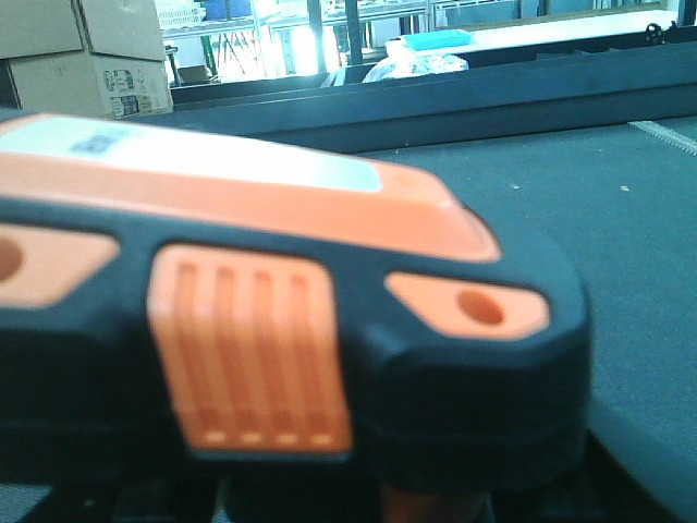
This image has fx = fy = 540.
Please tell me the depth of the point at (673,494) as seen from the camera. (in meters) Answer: 0.064 meters
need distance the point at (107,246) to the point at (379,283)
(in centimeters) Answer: 3.3 centimeters
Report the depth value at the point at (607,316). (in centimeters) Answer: 33.2 centimeters
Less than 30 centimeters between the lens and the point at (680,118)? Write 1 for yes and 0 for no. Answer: 0
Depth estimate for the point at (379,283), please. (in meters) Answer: 0.065 meters
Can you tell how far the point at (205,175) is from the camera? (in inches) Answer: 3.0 inches
